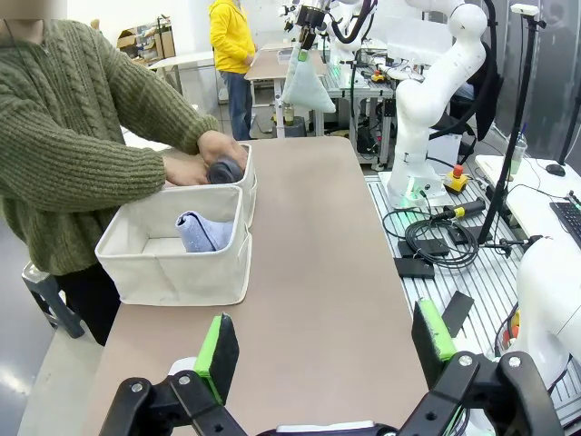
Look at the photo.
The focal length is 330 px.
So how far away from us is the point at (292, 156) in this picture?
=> 1.10 meters
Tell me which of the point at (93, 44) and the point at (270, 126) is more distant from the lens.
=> the point at (270, 126)
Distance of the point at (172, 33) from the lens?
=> 3.44 meters
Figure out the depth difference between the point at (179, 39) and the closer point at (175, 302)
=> 2.86 meters
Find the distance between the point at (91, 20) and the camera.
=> 3.43 meters
